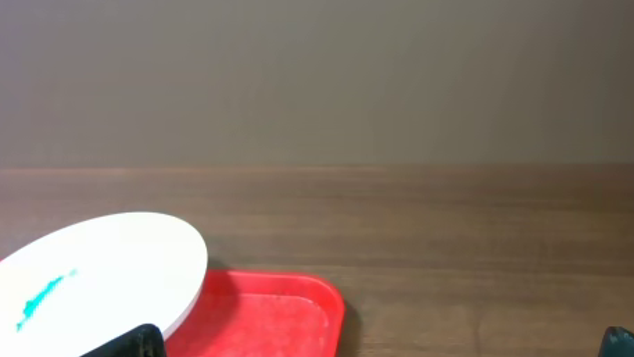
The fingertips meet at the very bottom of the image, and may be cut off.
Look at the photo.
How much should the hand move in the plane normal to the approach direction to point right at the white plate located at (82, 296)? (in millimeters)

Left: 256 mm; down: 175 mm.

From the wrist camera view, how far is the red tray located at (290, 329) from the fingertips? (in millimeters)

272 mm.

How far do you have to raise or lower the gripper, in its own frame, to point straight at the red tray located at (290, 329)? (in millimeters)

Down: 176 mm.

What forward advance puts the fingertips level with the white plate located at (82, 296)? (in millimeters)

231 mm.

